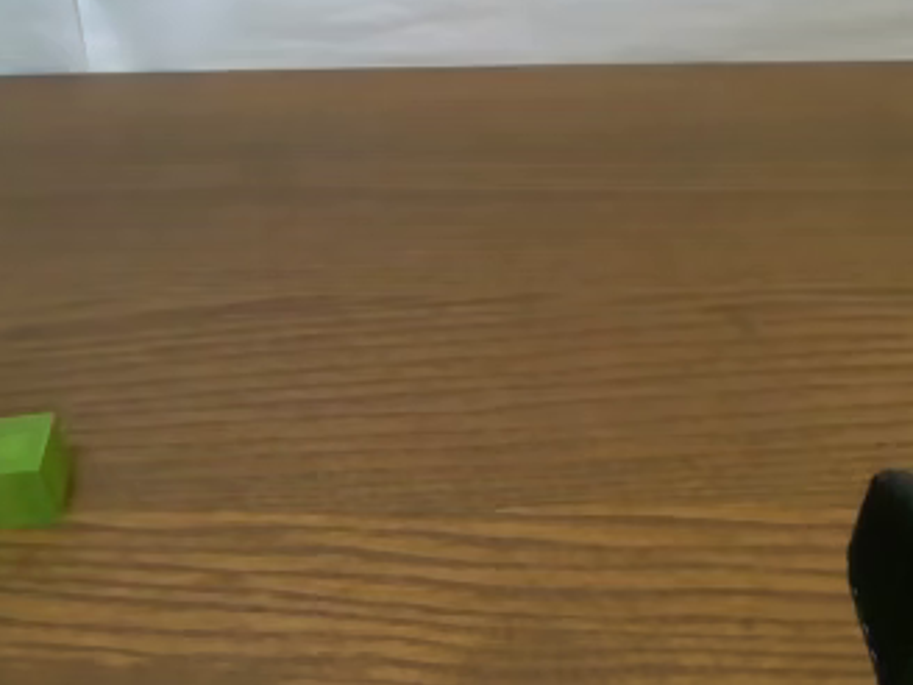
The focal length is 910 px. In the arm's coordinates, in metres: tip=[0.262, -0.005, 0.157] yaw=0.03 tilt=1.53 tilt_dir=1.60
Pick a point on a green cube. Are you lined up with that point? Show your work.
Green cube: pixel (15, 471)
Spot straight below the gripper: below the picture
Gap right in the picture ≈ -0.131 m
Gap up in the picture ≈ 0.142 m
Picture right, in the arm's axes = (cos(yaw), sin(yaw)) = (cos(0.03), sin(0.03)) = (1.000, 0.030)
Picture up, in the arm's axes = (-sin(yaw), cos(yaw)) = (-0.030, 1.000)
Move = gap right × picture right + gap up × picture up = -0.131 × (1.000, 0.030) + 0.142 × (-0.030, 1.000) = (-0.135, 0.138) m
Target = tip + move = (0.262, -0.005) + (-0.135, 0.138) = (0.127, 0.133) m
Length of the move = √((-0.135)² + 0.138²) = 0.193 m
Lined up (within 0.02 m)? 0.193 ≥ 0.02, so no
